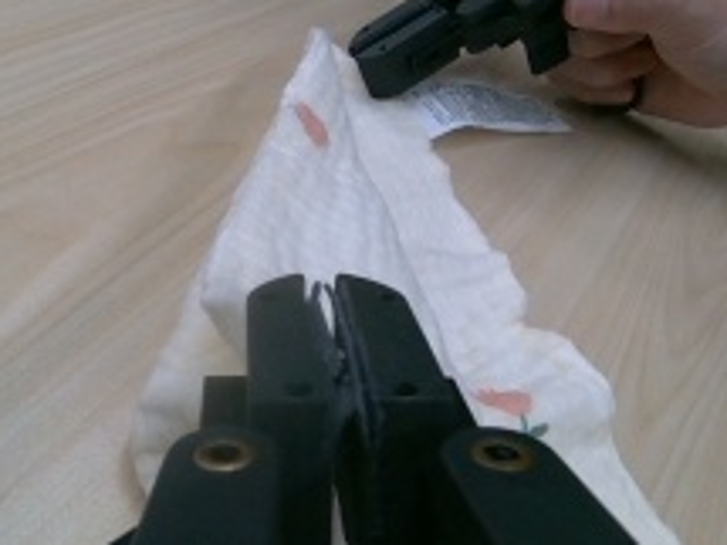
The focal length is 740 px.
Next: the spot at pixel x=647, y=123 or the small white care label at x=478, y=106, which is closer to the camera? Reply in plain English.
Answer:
In the depth comparison of the spot at pixel x=647, y=123 and the small white care label at x=478, y=106, the closer one is the small white care label at x=478, y=106.
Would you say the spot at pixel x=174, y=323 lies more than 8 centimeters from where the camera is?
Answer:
yep
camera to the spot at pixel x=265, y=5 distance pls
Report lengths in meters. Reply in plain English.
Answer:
The distance between the lens and the spot at pixel x=265, y=5 is 0.340 meters.
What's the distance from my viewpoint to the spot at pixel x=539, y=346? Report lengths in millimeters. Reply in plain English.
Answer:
The spot at pixel x=539, y=346 lies at roughly 238 millimeters from the camera.
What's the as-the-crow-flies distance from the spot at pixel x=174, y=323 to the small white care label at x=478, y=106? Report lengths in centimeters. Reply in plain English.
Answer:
As the crow flies, the spot at pixel x=174, y=323 to the small white care label at x=478, y=106 is 19.9 centimeters.
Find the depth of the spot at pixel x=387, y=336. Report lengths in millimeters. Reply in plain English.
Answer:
The camera sees the spot at pixel x=387, y=336 at a depth of 93 millimeters.
